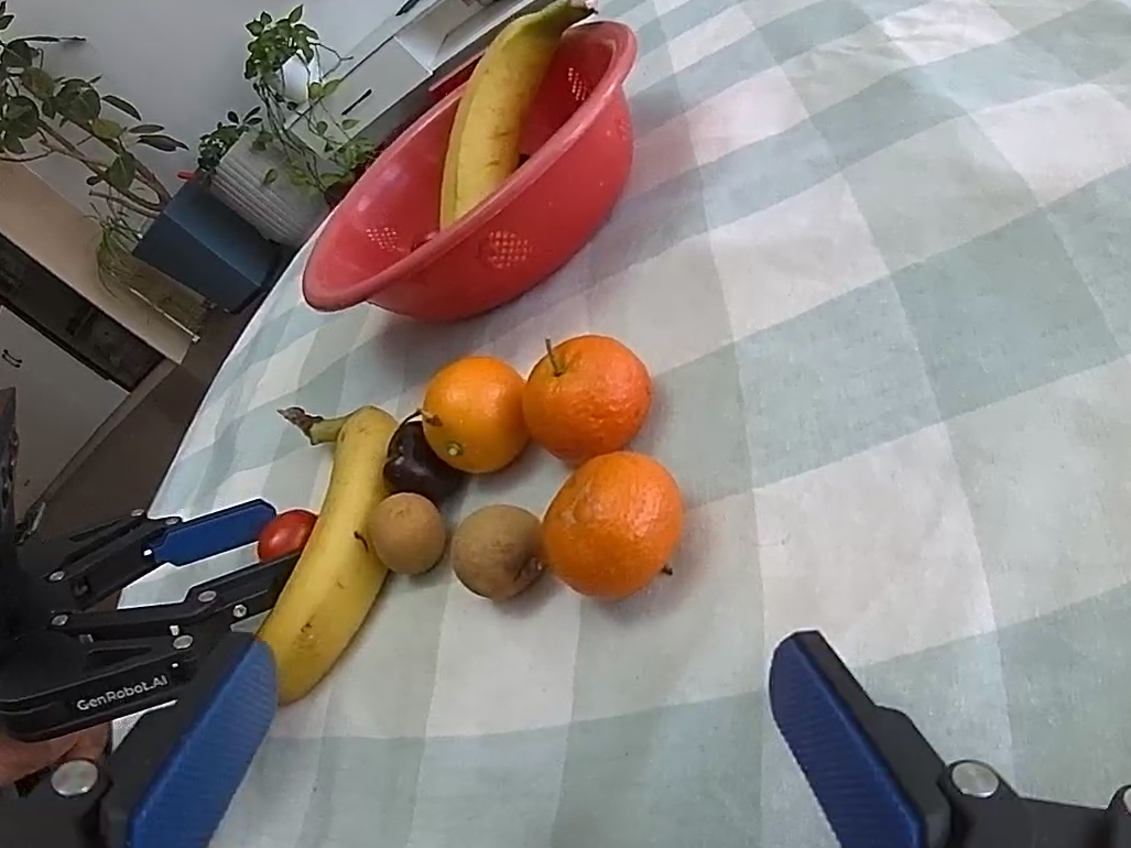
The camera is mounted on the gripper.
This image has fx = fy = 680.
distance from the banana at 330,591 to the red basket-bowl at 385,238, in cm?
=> 21.2 centimeters
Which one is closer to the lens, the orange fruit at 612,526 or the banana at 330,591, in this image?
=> The orange fruit
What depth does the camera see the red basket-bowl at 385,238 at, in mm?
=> 358 millimeters
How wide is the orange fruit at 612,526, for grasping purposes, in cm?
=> 3.2 centimeters
